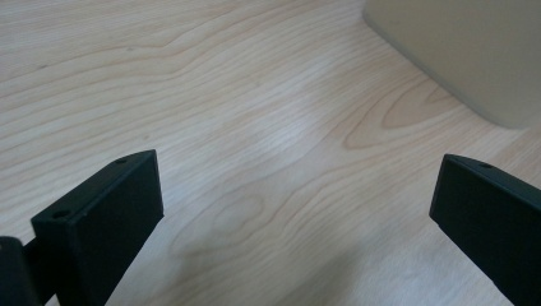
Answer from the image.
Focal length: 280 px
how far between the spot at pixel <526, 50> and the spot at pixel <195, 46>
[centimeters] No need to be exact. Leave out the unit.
18

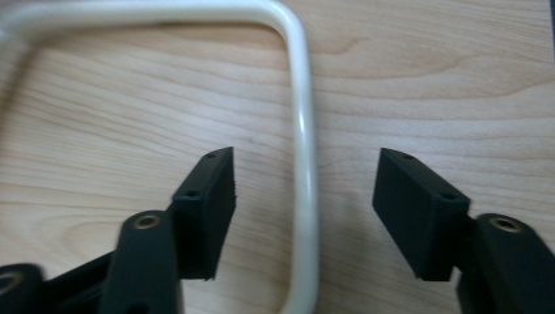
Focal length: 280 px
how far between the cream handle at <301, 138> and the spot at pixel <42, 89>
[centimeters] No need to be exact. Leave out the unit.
14

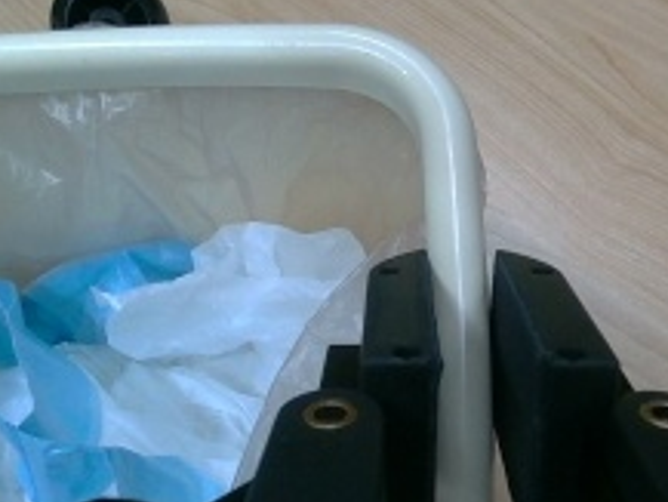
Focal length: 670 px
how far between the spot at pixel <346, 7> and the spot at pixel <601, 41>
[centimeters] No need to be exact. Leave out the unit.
12

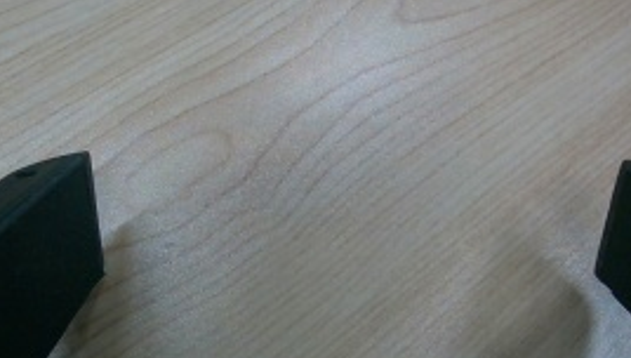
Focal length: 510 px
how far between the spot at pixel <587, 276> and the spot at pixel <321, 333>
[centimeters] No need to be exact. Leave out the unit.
5

